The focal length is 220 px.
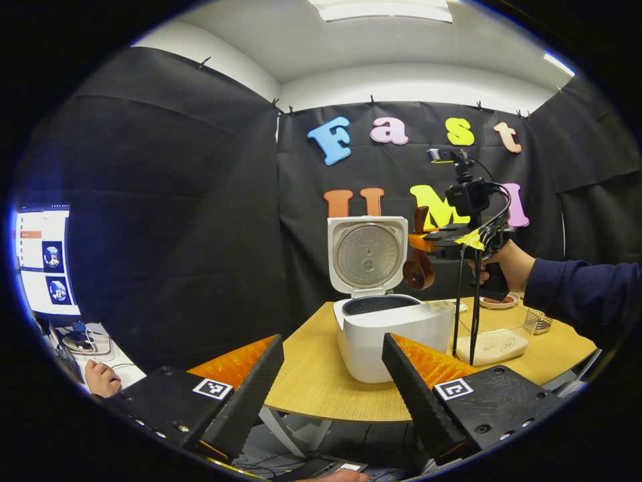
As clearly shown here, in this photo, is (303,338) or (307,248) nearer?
(303,338)

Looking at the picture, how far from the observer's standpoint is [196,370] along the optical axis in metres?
0.079

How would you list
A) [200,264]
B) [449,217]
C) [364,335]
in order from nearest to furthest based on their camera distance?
[364,335], [200,264], [449,217]

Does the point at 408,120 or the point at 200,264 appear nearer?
the point at 200,264

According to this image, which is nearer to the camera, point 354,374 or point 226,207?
point 354,374

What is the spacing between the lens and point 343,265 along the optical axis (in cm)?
56.4

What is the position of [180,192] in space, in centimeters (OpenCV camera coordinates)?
(-51.0, -19.6, 62.6)

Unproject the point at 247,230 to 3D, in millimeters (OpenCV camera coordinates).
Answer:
(-328, -52, 904)

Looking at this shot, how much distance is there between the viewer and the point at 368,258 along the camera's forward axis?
573mm

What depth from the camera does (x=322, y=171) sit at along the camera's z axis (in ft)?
3.561

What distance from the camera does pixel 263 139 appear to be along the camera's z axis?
987 millimetres

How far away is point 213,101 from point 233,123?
177 millimetres

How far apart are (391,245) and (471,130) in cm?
106.4

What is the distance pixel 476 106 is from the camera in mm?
831

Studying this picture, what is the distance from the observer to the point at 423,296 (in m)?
0.926

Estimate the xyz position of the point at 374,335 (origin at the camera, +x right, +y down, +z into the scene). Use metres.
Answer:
(0.083, 0.172, 0.302)

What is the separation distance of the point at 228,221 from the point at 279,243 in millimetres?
319

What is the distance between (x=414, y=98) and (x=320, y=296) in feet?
5.119

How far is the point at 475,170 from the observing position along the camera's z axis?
34.42 inches

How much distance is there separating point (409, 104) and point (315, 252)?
1155 millimetres

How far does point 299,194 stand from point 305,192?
3.7cm

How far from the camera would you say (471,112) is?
84.4cm

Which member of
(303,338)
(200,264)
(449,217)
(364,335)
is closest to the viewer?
(364,335)
